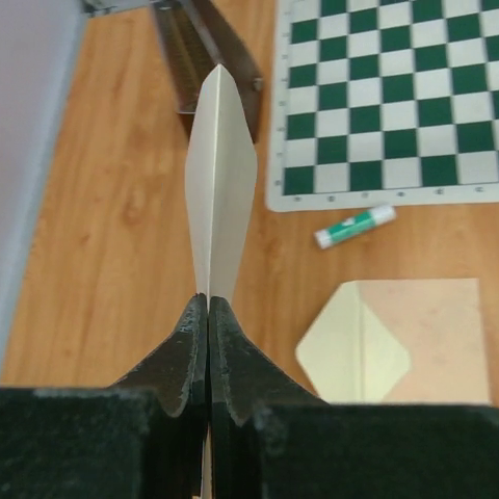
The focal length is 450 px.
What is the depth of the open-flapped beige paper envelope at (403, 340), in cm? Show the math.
True span ≈ 16.8 cm
Endpoints: (299, 340), (484, 340)
Span in the image = 484 - 299 = 185 px
Distance from the camera = focal length · true span / span in the image = 450 · 16.8 / 185 = 40.9 cm
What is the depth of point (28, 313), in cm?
59.0
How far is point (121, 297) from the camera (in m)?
0.552
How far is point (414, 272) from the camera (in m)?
0.451
